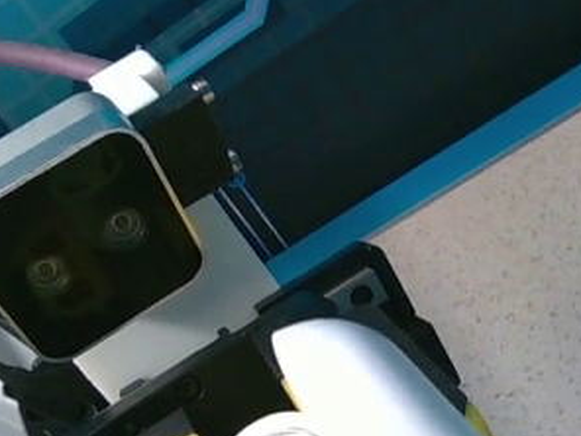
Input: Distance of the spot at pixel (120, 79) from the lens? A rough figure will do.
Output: 18 cm
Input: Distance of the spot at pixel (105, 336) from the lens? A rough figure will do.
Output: 16 cm
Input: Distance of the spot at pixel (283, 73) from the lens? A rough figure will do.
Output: 70 cm
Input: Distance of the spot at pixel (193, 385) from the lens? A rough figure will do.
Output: 17 cm
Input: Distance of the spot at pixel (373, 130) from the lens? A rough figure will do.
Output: 75 cm
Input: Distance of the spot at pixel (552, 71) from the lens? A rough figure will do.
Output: 76 cm
